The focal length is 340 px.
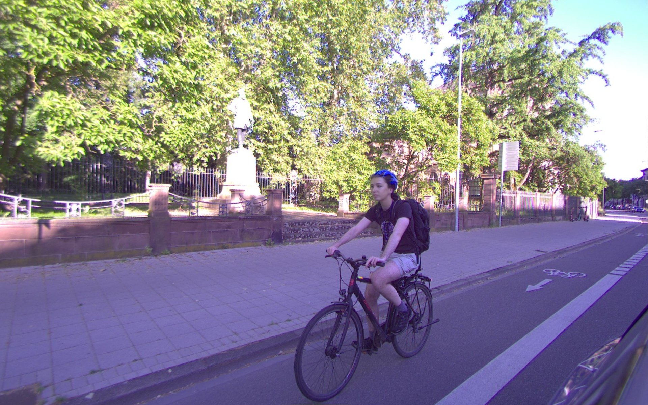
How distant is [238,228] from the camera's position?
8395 mm

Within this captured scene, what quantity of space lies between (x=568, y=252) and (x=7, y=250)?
14084 millimetres

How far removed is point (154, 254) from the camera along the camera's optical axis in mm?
7071

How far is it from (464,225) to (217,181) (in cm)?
1887

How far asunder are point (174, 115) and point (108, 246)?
295 centimetres

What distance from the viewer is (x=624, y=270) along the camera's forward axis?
7.56 metres

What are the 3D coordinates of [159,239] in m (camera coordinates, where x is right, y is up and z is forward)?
(-3.43, -0.84, 7.16)

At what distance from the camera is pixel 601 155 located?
28470mm

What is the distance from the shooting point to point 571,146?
2684 centimetres

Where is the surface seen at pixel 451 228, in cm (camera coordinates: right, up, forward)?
(598, -132, 1518)

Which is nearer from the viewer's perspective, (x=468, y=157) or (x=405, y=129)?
(x=405, y=129)

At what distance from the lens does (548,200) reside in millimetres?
24368

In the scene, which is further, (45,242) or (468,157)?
(468,157)

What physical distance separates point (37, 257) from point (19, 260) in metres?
0.25

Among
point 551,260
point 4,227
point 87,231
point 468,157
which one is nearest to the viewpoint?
point 4,227

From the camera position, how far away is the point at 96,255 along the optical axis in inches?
256

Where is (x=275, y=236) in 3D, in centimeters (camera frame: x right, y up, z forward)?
(-119, -97, 906)

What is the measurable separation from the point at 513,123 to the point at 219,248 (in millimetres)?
23880

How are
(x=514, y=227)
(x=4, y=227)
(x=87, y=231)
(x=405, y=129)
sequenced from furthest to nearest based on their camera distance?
(x=514, y=227) > (x=405, y=129) > (x=87, y=231) > (x=4, y=227)

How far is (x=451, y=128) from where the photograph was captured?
564 inches

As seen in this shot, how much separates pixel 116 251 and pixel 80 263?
0.69 metres

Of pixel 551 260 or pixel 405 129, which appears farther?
pixel 405 129

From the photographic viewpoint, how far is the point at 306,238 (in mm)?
10162
